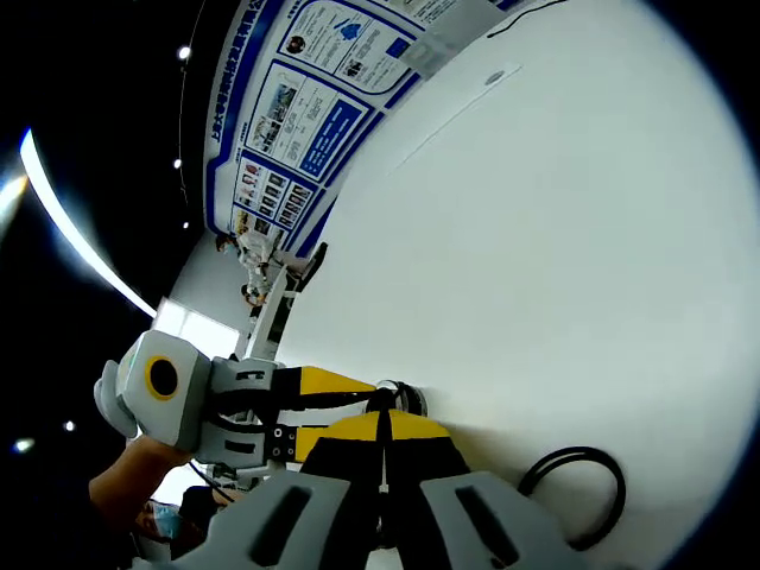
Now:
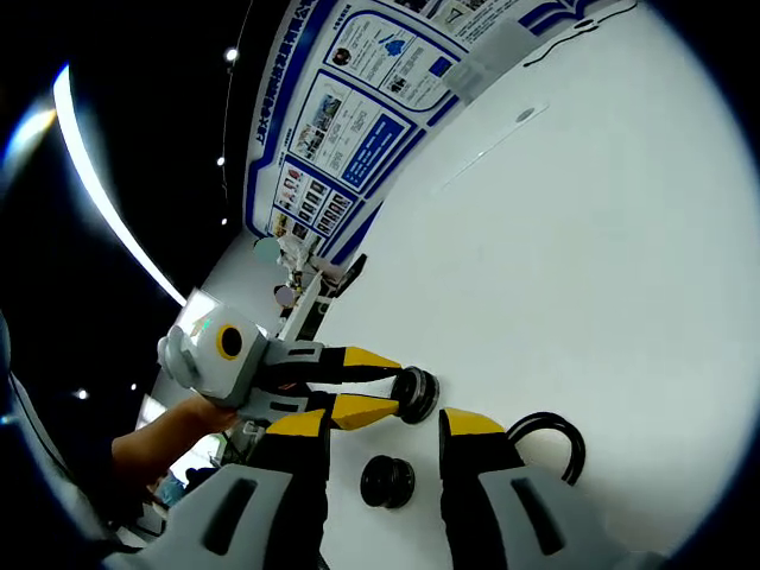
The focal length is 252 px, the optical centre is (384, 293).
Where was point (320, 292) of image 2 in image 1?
[286, 287]
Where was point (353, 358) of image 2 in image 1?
[310, 382]
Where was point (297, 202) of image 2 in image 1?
[257, 197]
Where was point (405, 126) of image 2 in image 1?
[362, 110]
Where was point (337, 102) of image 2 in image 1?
[292, 91]
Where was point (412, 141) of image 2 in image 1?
[370, 125]
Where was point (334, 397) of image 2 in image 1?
[294, 430]
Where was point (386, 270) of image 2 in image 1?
[348, 260]
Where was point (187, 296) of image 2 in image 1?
[156, 307]
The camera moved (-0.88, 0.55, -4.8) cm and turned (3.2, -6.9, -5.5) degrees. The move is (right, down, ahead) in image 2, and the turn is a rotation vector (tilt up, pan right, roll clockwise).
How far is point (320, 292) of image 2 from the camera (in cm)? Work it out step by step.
In image 1: (286, 287)
Lens distortion: small
Corrected for the turn = (286, 287) rotated by (-3.2, 6.9, 5.5) degrees = (320, 293)
Disparity in y = 293 − 292 = 1 px, too small to triangulate
Depth by eye ≈ 221.2 cm
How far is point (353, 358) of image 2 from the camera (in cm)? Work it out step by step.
In image 1: (310, 382)
Lens distortion: small
Corrected for the turn = (310, 382) rotated by (-3.2, 6.9, 5.5) degrees = (332, 389)
Disparity in y = 389 − 358 = 31 px
Pixels from centre = 389 − 293 = 96 px
Depth = (focal length × move down − pixels from centre × move ahead) / disparity = (252 × 0.55 − 96 × (-4.8)) / 31 = (138.6 − (-460.8)) / 31 = 599.4 / 31 = 19.3 cm
